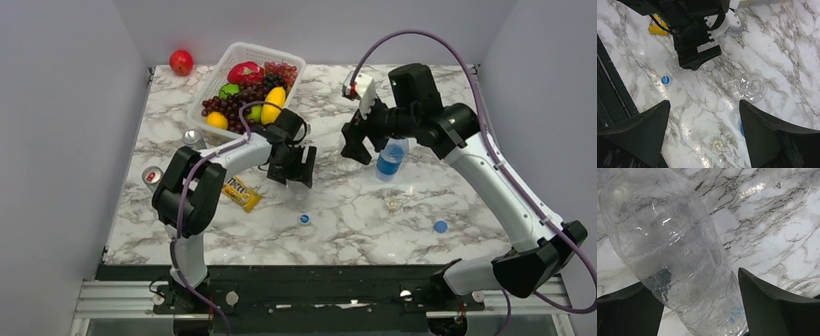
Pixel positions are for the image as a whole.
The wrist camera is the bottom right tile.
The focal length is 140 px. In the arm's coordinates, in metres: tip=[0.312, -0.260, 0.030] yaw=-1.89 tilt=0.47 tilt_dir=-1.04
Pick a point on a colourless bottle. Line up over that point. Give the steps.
Colourless bottle: at (666, 231)
Where the gripper would land: (700, 263)
Error right in the image ≈ -0.031 m
Error up in the image ≈ 0.051 m
Image right, in the arm's axes = (cos(yaw), sin(yaw)) = (cos(-1.89), sin(-1.89)) = (-0.314, -0.949)
Image up, in the arm's axes = (-sin(yaw), cos(yaw)) = (0.949, -0.314)
Move = error right × image right + error up × image up = -0.031 × (-0.314, -0.949) + 0.051 × (0.949, -0.314) = (0.058, 0.013) m
Target = tip + move = (0.312, -0.260) + (0.058, 0.013) = (0.370, -0.247) m
Length of the move = √(0.058² + 0.013²) = 0.059 m
Lined up already (within 0.02 m)? 0.059 ≥ 0.02, so no
